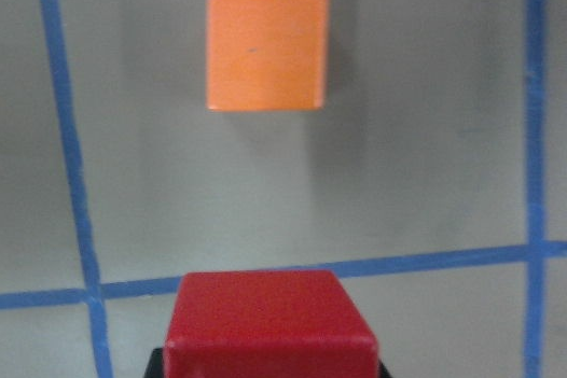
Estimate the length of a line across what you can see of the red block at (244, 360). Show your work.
Real span ≈ 4.9 cm
Edges: (164, 360), (377, 360)
Span in pixels = 377 − 164 = 213 px
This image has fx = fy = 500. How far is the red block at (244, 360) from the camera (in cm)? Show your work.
Depth = focal length × real span ÷ span in pixels = 500 × 4.9 ÷ 213 = 11.5 cm
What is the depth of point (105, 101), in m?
0.268
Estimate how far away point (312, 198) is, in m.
0.270
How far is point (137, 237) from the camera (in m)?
0.281
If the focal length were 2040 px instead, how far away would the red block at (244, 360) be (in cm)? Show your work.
Depth = focal length × real span ÷ span in pixels = 2040 × 4.9 ÷ 213 = 46.9 cm
